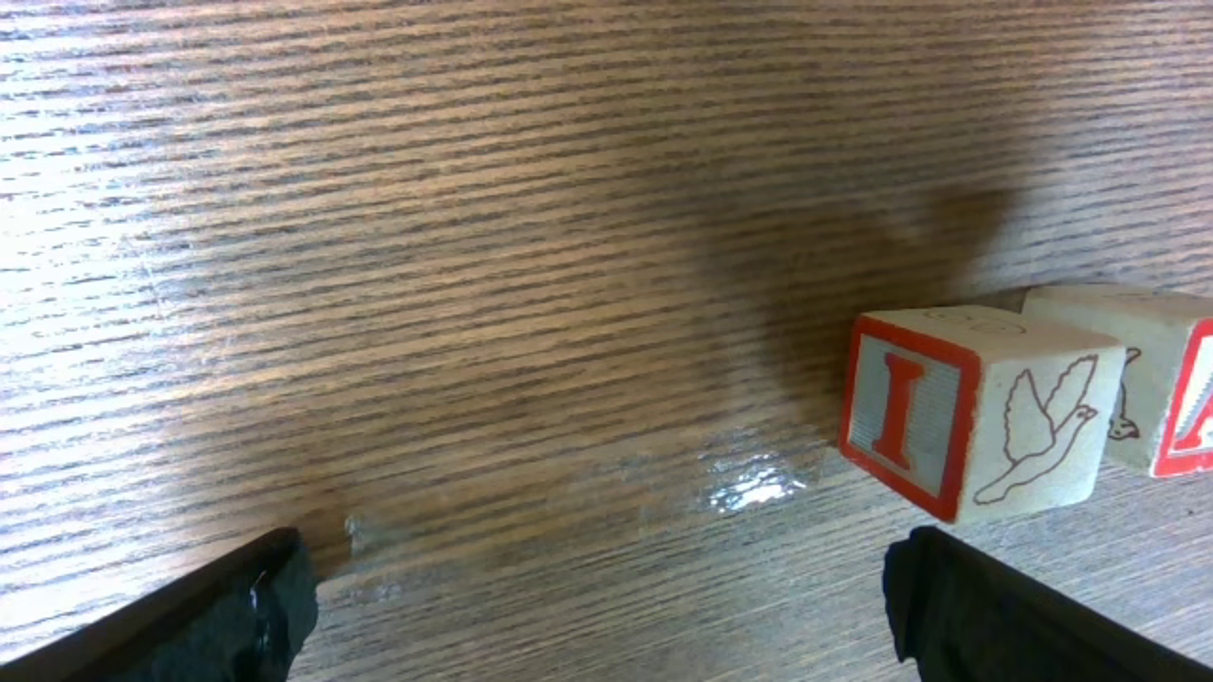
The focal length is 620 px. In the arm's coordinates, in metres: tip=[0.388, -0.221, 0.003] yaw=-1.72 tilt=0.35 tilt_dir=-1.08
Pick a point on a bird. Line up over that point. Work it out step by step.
Bird: at (1043, 423)
Spot straight below the gripper: (578, 508)
Gap right in the image ≈ 0.069 m
Gap up in the image ≈ 0.020 m
Image right, in the arm's axes = (cos(yaw), sin(yaw)) = (cos(-1.72), sin(-1.72)) = (-0.149, -0.989)
Image up, in the arm's axes = (-sin(yaw), cos(yaw)) = (0.989, -0.149)
Move = gap right × image right + gap up × image up = 0.069 × (-0.149, -0.989) + 0.020 × (0.989, -0.149) = (0.009, -0.071) m
Goal = tip + move = (0.388, -0.221) + (0.009, -0.071) = (0.397, -0.292) m
Distance to move = √(0.009² + (-0.071)²) = 0.072 m
Lined up before the move (within 0.02 m)? 0.072 ≥ 0.02, so no
